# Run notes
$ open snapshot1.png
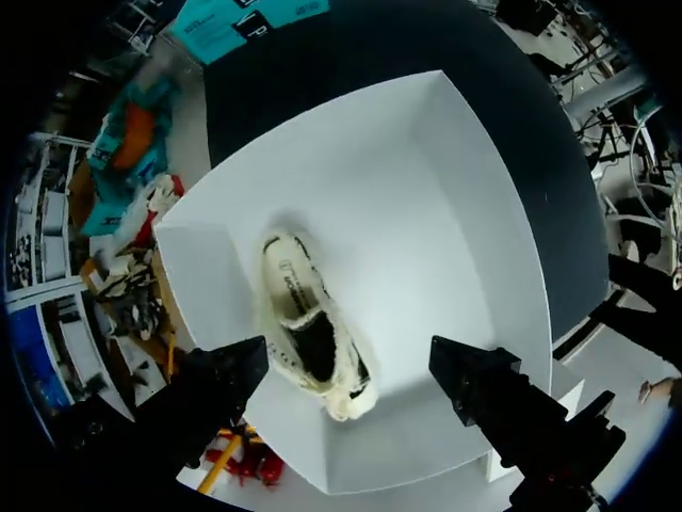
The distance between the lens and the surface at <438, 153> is 0.230 meters.
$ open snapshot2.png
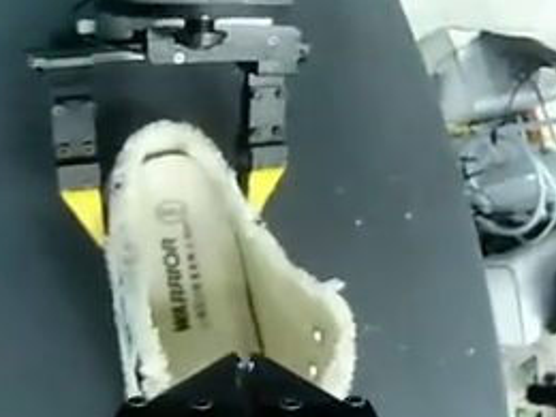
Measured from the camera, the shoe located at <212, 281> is 0.232 meters away.
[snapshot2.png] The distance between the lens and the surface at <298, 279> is 0.199 meters.
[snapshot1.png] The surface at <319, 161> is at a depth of 0.239 meters.
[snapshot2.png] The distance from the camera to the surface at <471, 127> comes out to 1.006 meters.
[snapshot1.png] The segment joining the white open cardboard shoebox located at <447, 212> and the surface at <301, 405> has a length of 0.330 meters.
